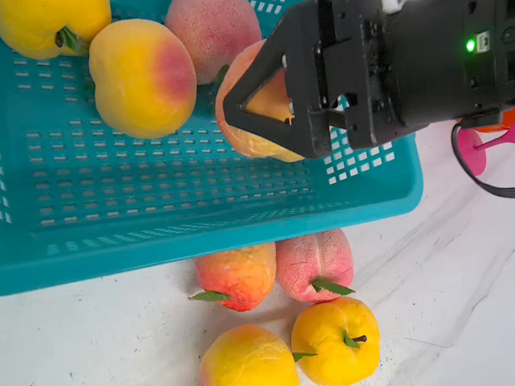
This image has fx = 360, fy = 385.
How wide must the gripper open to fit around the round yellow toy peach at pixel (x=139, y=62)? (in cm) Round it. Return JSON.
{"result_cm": 7}

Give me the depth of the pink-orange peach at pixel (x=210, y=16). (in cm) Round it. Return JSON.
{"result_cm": 28}

